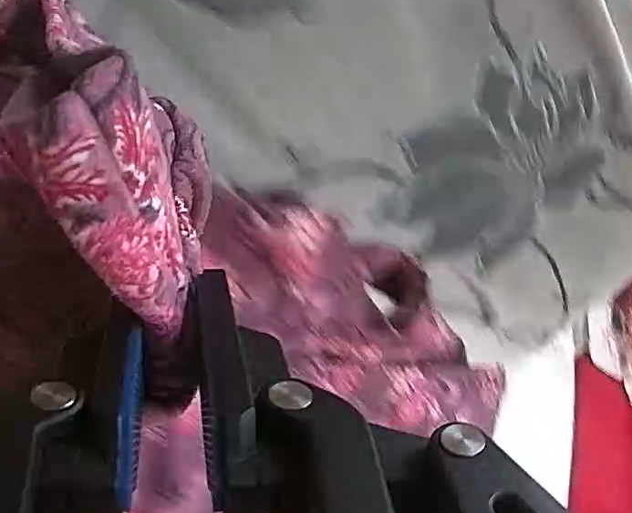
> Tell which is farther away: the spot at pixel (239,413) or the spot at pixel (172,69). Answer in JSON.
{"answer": "spot at pixel (172,69)"}
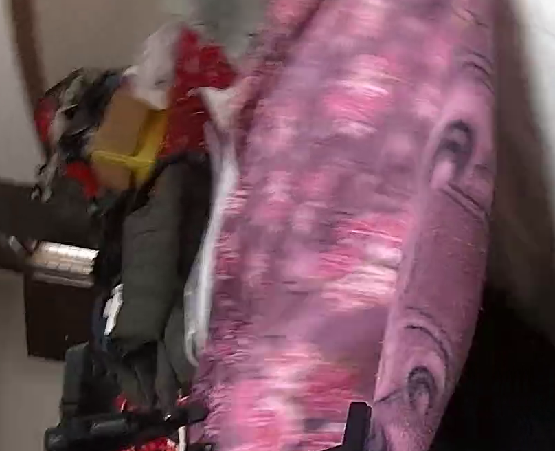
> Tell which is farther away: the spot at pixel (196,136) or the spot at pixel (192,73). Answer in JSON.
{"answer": "spot at pixel (196,136)"}
